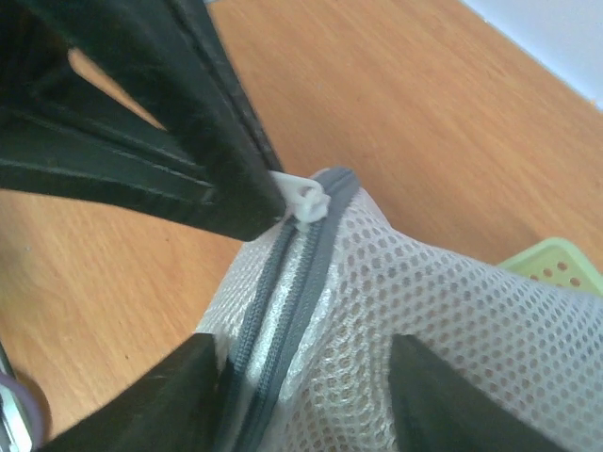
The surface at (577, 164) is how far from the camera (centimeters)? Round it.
43 cm
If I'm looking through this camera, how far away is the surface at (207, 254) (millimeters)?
338 mm
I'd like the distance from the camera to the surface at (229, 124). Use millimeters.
70 mm
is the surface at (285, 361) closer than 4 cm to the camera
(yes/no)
No
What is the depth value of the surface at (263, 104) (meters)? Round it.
0.43 m
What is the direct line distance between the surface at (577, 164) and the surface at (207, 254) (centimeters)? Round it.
43 cm
